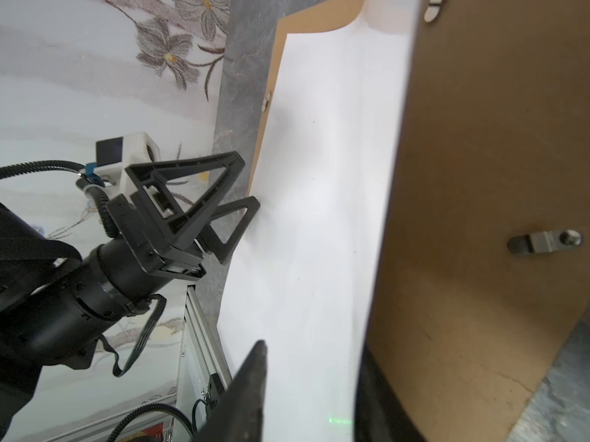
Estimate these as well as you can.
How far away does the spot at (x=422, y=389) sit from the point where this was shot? Around 13.9 centimetres
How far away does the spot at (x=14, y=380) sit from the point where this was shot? Around 18.8 centimetres
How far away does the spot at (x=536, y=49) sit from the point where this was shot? Around 9.9 centimetres
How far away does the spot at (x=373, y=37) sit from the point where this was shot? Around 16.9 centimetres
